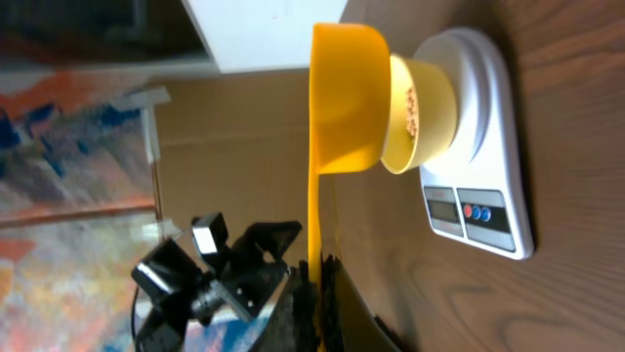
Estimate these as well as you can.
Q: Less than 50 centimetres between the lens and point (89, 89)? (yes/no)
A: no
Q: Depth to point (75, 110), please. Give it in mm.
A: 1030 millimetres
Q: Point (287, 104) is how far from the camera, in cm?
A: 110.3 centimetres
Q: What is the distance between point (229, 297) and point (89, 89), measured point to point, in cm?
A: 100.8 centimetres
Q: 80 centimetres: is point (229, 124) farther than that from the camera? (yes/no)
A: yes
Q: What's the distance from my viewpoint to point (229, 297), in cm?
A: 37.8 centimetres
